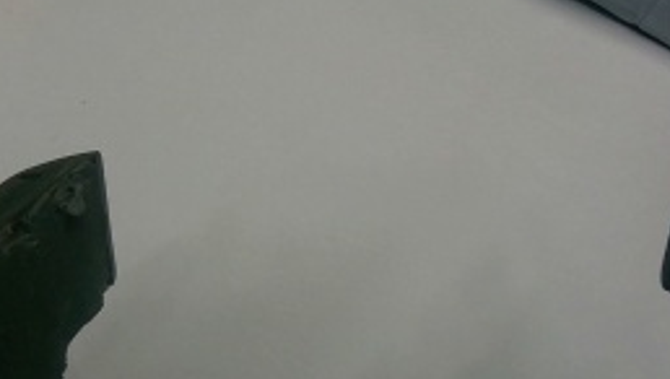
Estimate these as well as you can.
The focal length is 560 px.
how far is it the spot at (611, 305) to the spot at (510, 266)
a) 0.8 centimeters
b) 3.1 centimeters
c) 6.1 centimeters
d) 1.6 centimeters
b)
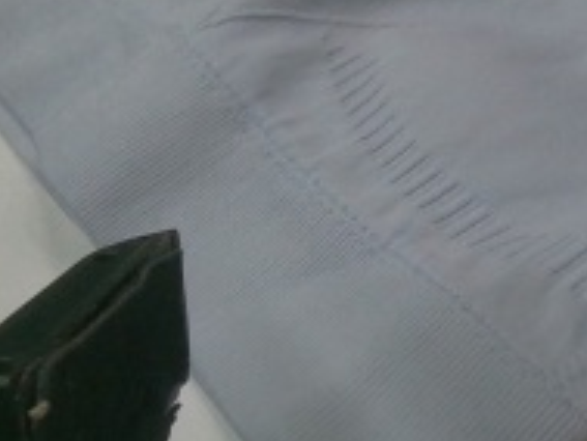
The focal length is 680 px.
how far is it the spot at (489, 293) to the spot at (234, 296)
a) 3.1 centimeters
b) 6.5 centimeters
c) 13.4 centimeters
b)
